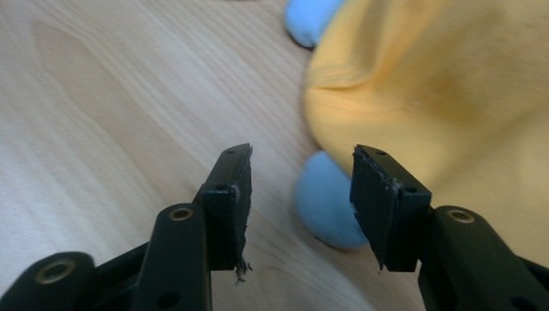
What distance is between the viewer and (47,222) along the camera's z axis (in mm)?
112

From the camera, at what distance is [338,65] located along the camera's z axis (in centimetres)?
16.9

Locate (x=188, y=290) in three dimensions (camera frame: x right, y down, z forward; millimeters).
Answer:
(-15, 23, 48)

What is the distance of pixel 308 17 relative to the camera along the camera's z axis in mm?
169

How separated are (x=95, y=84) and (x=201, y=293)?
13.7 cm

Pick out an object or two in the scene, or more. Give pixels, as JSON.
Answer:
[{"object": "cloth", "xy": [442, 84]}]

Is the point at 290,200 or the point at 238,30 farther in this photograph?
the point at 238,30

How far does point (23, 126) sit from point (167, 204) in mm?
74

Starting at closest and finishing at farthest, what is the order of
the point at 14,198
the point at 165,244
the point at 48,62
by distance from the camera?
the point at 165,244 < the point at 14,198 < the point at 48,62

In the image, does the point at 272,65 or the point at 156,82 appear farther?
the point at 272,65

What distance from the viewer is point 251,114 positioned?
0.155 m

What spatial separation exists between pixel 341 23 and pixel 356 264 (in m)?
0.134

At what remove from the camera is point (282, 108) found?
0.162 metres

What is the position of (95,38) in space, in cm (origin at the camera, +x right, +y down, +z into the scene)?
(-9.9, -6.5, 15.5)

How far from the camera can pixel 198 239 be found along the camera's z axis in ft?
0.198

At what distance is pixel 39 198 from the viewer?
0.115 m

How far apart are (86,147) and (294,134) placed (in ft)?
0.333

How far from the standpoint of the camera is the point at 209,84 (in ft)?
0.517
